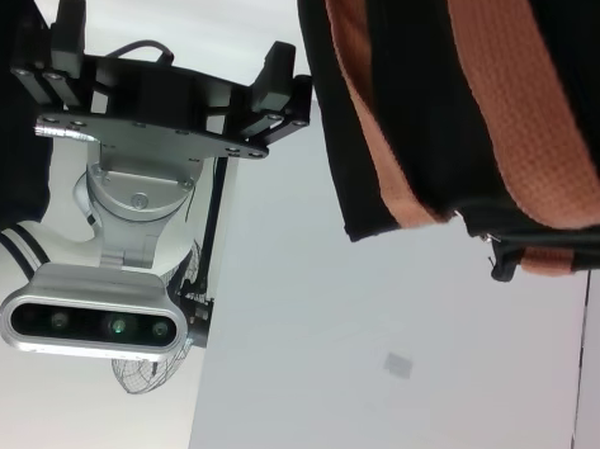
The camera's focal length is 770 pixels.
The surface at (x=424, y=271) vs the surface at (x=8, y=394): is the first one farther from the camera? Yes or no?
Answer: no
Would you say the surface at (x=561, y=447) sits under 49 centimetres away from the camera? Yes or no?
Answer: no
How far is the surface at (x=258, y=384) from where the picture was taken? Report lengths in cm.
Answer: 81.5 centimetres
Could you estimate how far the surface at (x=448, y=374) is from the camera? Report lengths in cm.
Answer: 84.4 centimetres
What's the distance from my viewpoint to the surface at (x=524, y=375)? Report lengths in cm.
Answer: 85.6 centimetres
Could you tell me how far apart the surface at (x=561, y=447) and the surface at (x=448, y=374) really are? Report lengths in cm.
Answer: 14.6 centimetres
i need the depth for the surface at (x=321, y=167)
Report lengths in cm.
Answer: 86.1 centimetres
